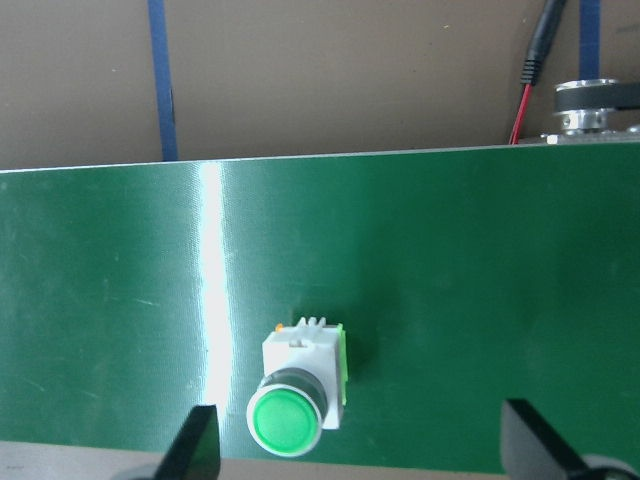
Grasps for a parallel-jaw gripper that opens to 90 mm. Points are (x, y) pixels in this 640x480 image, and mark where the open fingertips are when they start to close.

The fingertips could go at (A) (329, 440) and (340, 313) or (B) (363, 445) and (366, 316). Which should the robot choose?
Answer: A

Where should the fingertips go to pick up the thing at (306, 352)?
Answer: [[242, 373], [365, 375]]

